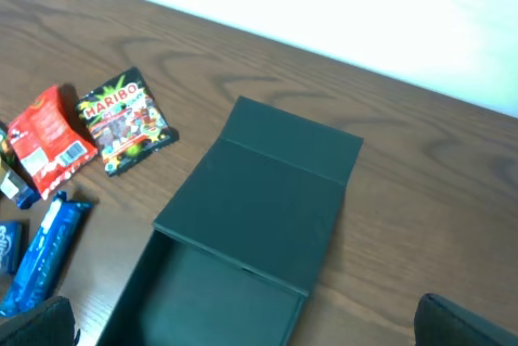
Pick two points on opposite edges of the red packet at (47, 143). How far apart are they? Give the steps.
Physical size ≈ 9.3 cm
Opposite edges: (20, 160), (71, 128)
Size in pixels = sqrt((71 - 20)^2 + (160 - 128)^2) = 60 px
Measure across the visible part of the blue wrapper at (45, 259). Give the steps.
Physical size ≈ 4.6 cm
Opposite edges: (27, 250), (59, 266)
Size in pixels = sqrt((59 - 27)^2 + (266 - 250)^2) = 36 px
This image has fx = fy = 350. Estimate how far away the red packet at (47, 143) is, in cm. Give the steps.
Depth = focal length * physical size / size in pixels = 350 * 9.3 / 60 = 54.3 cm
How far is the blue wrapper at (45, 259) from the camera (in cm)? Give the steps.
Depth = focal length * physical size / size in pixels = 350 * 4.6 / 36 = 44.7 cm
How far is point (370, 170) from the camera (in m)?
0.502
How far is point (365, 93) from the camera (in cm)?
53.7
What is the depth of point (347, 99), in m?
0.537
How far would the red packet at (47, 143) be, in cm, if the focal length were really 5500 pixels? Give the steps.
Depth = focal length * physical size / size in pixels = 5500 * 9.3 / 60 = 852.5 cm
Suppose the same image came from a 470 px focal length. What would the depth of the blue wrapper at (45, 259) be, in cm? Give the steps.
Depth = focal length * physical size / size in pixels = 470 * 4.6 / 36 = 60.1 cm
